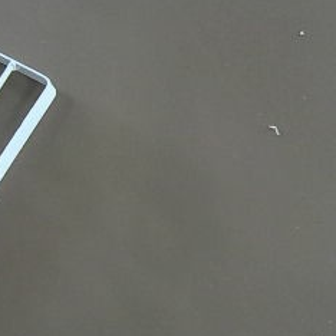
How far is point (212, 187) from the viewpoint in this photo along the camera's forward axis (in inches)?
14.52

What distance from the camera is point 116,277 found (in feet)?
1.18

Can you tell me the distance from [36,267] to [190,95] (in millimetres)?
128

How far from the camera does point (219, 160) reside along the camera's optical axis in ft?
1.22

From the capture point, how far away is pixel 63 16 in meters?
0.41

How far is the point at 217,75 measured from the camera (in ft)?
1.27

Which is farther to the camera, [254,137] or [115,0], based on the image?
[115,0]

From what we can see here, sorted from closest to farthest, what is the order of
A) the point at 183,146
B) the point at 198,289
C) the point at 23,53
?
the point at 198,289
the point at 183,146
the point at 23,53

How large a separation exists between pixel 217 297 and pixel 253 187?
63 mm

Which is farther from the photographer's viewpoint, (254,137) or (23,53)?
(23,53)

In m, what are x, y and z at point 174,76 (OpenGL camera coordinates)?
(0.004, 0.053, -0.390)

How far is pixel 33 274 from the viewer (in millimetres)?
365

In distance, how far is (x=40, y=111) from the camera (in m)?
0.39

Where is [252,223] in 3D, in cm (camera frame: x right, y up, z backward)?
(4.6, -3.0, -36.1)

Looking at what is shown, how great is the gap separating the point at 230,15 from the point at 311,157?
10.0cm

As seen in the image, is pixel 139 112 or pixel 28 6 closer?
pixel 139 112

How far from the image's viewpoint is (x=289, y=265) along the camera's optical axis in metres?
0.35

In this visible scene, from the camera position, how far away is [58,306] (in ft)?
1.18

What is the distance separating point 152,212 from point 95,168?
41 mm

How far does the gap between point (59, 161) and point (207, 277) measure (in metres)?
0.11

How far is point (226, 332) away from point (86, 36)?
19.0 cm

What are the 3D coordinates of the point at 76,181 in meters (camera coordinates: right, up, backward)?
(-0.050, -0.007, -0.377)

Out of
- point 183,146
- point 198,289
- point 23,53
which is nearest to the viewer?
point 198,289
